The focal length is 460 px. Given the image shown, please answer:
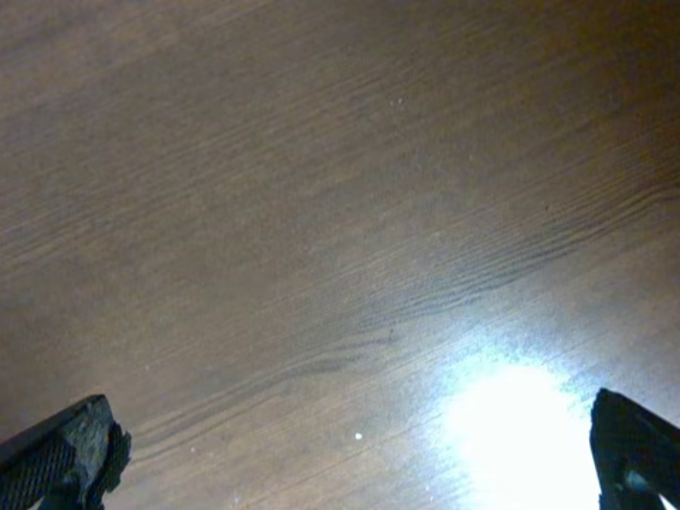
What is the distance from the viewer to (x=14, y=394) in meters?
0.339

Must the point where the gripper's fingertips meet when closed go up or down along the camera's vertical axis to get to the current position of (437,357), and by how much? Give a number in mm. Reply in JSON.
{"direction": "down", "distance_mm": 50}

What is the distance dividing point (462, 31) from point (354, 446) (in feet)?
1.126

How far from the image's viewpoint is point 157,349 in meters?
0.350

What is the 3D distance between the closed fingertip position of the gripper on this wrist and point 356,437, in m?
0.304

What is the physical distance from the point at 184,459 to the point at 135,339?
104 millimetres

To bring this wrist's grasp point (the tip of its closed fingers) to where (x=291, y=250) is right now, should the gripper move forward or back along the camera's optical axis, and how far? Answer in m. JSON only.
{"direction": "forward", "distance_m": 0.261}

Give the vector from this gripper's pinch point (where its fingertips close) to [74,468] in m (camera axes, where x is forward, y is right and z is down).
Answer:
(-0.016, -0.045, 0.003)

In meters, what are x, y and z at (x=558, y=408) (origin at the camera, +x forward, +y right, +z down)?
(0.397, 0.189, 0.133)

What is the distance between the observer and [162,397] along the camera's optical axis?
35.4 centimetres

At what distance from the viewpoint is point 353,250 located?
14.26 inches

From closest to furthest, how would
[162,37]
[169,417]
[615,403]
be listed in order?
[615,403], [162,37], [169,417]

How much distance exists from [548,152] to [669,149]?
11.0 centimetres

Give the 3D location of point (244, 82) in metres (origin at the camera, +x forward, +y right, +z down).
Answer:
(0.342, -0.072, -0.129)

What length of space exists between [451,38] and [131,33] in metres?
0.241

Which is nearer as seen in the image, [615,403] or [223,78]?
[615,403]

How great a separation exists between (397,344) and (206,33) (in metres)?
0.280

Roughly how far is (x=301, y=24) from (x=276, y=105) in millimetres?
63

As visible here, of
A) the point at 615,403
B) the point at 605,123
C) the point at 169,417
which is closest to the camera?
the point at 615,403

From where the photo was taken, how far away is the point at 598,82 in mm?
377

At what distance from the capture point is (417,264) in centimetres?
37.0

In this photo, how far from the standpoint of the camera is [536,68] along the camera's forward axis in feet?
1.210

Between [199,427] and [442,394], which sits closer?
[199,427]

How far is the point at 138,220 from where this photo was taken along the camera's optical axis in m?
0.340

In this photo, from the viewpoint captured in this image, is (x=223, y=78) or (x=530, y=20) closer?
(x=223, y=78)

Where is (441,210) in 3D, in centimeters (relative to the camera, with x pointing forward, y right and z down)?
(36.8, 8.1, -3.6)

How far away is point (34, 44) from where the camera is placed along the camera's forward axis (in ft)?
1.057
